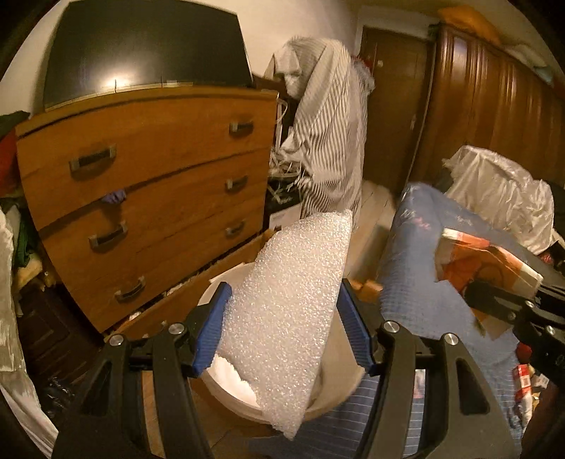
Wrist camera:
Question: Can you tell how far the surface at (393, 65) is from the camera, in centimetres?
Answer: Looks like 164.6 cm.

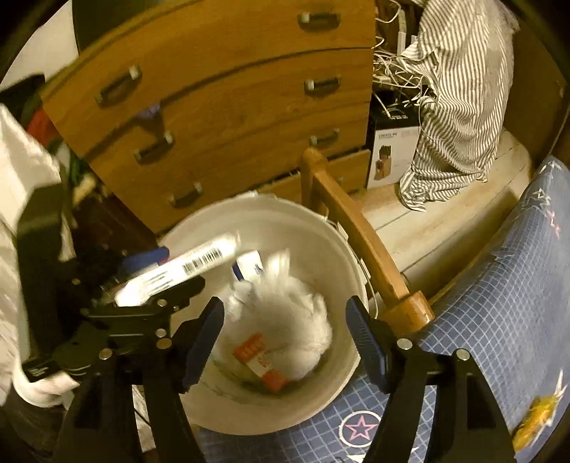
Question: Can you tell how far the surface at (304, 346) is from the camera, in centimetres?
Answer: Looks like 24.8 cm.

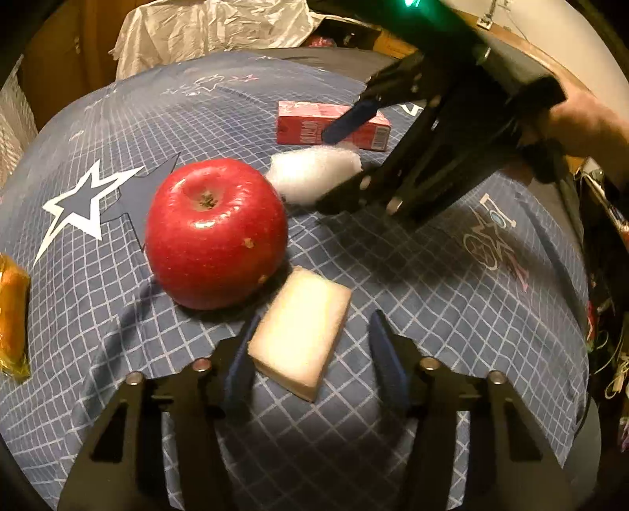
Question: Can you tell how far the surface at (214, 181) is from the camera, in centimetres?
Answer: Looks like 9.9 cm.

